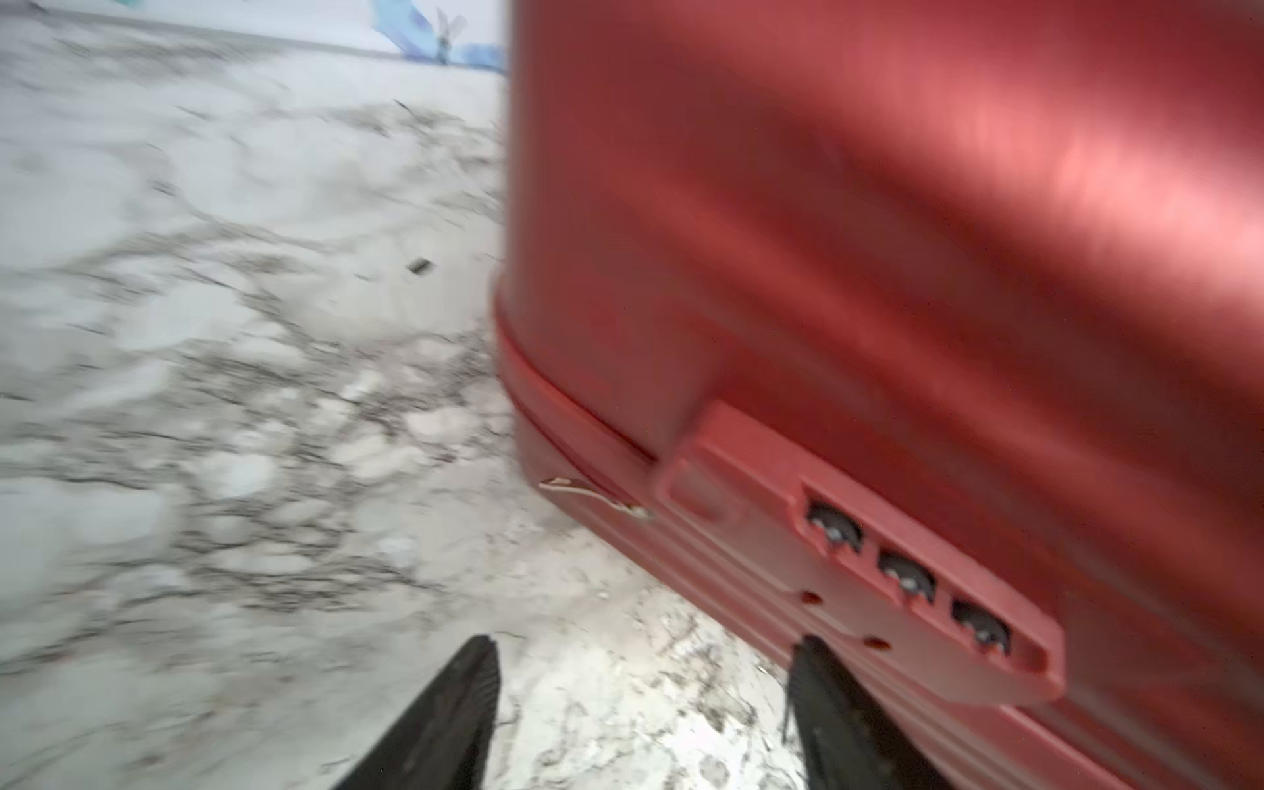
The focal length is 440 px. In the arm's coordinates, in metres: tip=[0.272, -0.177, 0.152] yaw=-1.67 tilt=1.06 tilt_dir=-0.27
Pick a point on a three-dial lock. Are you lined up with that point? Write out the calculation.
Three-dial lock: at (902, 575)
Where the gripper would land if lowered straight down: (551, 681)
Gap right in the picture ~ 0.068 m
Gap up in the picture ~ 0.017 m
Picture right, in the arm's axes = (cos(yaw), sin(yaw)) = (cos(-1.67), sin(-1.67)) = (-0.099, -0.995)
Picture up, in the arm's axes = (-sin(yaw), cos(yaw)) = (0.995, -0.099)
Move = gap right * picture right + gap up * picture up = 0.068 * (-0.099, -0.995) + 0.017 * (0.995, -0.099) = (0.010, -0.069) m
Goal = tip + move = (0.272, -0.177) + (0.010, -0.069) = (0.282, -0.246) m
Length of the move = sqrt(0.010**2 + (-0.069)**2) = 0.070 m
Lined up (within 0.02 m)? 0.070 >= 0.02, so no
